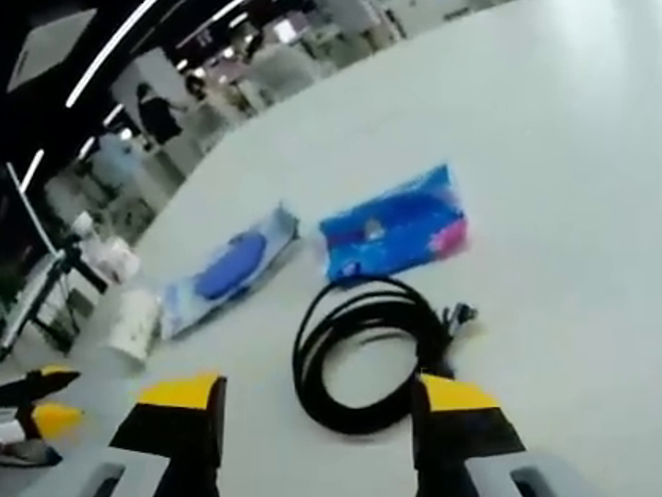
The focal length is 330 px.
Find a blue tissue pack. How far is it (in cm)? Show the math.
Pixel: (394, 234)
Opposite edges: (324, 253), (461, 204)
Size in the image = √((461 − 324)² + (253 − 204)²) = 145 px
True size ≈ 12.9 cm
Depth = focal length × true size ÷ size in the image = 330 × 12.9 ÷ 145 = 29.4 cm
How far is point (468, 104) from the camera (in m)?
0.396
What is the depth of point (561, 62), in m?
0.339
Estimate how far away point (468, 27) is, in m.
0.711
